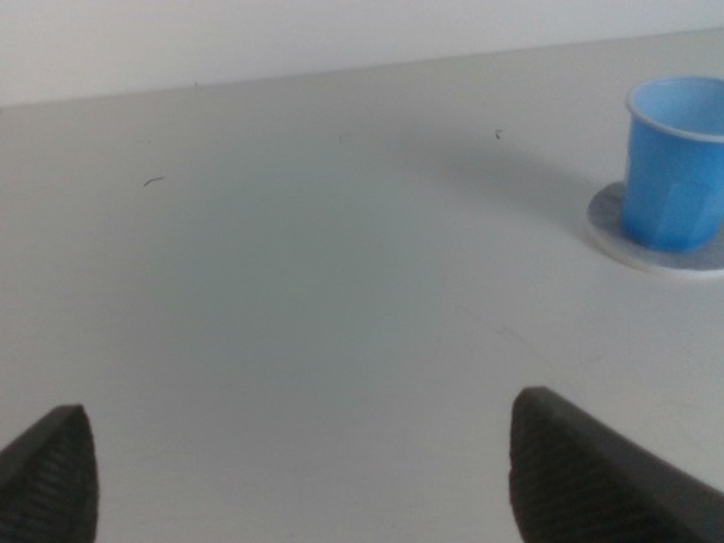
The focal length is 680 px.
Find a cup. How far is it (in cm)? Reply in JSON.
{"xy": [700, 115], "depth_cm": 37.5}
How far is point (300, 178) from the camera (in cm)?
50.3
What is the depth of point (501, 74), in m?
0.615
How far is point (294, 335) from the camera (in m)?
0.375
